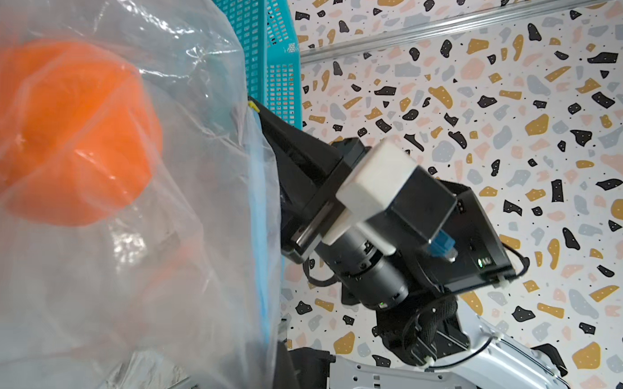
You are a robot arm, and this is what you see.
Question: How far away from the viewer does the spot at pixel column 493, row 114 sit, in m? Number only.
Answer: 0.846

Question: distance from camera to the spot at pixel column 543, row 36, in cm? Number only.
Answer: 84.8

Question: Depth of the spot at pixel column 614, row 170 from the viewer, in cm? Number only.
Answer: 78.1

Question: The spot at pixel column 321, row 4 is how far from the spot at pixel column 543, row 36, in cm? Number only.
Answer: 56.2

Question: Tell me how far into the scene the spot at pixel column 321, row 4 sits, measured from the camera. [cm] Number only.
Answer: 78.8

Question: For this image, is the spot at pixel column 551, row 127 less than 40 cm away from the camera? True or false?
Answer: false

